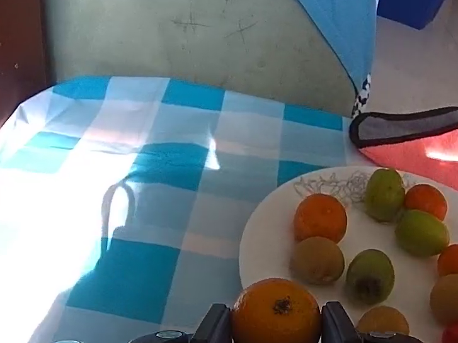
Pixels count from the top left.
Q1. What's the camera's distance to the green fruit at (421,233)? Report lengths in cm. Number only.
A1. 28.6

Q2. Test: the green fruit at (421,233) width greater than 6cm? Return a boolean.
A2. False

